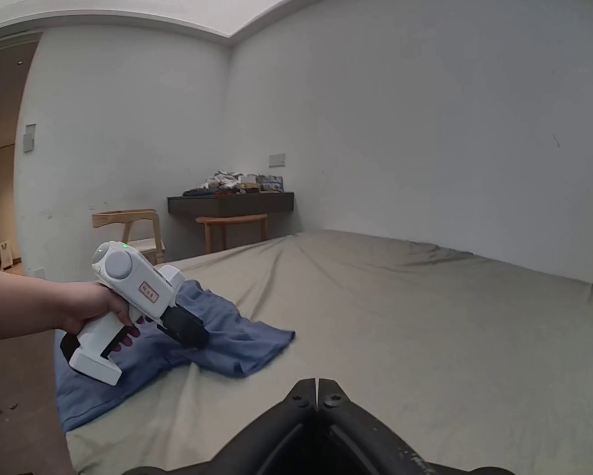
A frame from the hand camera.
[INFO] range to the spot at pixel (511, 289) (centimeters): 62.6
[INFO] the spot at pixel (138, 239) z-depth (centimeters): 180.3
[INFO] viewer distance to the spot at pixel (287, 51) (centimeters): 169.4
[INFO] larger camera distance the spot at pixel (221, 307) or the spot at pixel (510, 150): spot at pixel (510, 150)
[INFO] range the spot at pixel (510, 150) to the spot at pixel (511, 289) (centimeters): 70.9
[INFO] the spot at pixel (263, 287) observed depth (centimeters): 68.5
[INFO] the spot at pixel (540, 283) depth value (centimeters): 66.5
